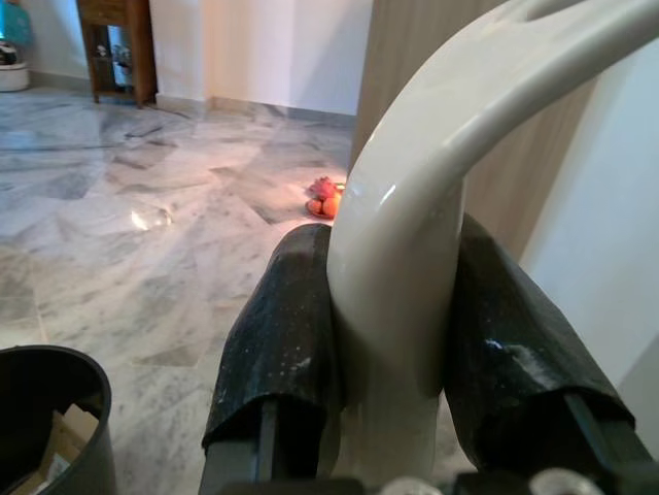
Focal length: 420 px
From where this photo was taken, how far away is the surface at (590, 165)? (Unit: mm) 815 millimeters.
how far is the surface at (191, 321) from the surface at (239, 476) in real life
(Unit: mm) 1141 millimeters.
What is the range offset of the surface at (191, 321) behind the surface at (332, 255)? (Unit: mm) 1078 millimeters.
Let me know the depth of the surface at (82, 343). (Unit: mm) 1036 millimeters.
